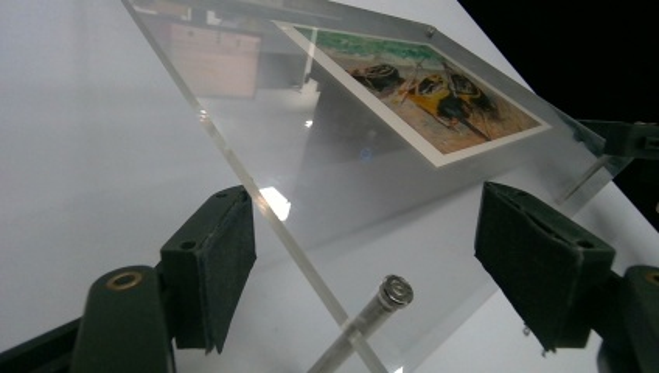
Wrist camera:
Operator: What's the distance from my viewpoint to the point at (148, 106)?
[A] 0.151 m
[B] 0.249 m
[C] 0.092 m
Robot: A
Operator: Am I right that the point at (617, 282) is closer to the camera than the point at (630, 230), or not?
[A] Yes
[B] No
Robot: A
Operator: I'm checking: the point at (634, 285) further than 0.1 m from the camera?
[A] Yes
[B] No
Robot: B
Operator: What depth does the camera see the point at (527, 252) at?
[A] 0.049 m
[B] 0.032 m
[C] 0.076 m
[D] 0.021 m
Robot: C
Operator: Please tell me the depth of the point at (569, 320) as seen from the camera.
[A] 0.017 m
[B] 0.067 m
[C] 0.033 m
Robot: B
